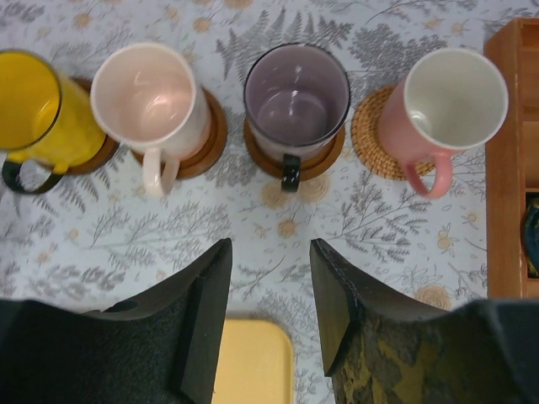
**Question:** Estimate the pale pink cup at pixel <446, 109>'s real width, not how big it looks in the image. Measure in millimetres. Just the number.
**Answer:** 76

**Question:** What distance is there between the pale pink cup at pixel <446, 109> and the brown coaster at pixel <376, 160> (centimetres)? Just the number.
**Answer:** 8.1

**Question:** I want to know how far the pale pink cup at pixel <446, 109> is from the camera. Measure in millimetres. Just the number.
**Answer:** 316

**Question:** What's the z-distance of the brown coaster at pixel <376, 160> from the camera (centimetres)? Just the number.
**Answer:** 35.5

